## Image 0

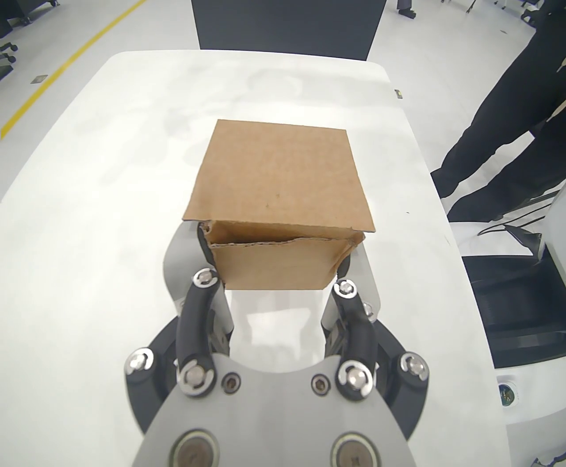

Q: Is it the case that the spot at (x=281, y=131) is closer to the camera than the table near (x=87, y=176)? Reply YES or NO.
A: YES.
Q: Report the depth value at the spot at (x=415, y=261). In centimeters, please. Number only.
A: 23.5
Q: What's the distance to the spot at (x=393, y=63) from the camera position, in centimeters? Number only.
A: 189.2
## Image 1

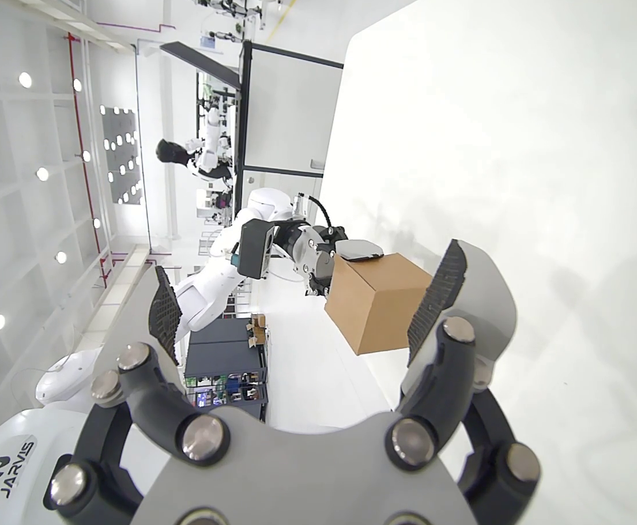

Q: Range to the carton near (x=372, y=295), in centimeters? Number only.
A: 25.9
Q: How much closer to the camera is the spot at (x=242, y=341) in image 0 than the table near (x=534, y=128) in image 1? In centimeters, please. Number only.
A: 4.9
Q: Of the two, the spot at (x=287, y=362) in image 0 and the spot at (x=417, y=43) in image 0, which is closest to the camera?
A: spot at (x=287, y=362) in image 0
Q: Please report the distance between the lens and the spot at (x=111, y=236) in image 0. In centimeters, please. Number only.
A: 23.9
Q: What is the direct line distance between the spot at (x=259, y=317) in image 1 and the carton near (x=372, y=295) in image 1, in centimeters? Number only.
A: 498.0
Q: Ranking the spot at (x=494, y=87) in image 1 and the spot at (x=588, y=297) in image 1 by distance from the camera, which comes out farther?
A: spot at (x=494, y=87) in image 1
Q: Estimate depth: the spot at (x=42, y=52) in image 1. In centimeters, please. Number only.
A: 434.4
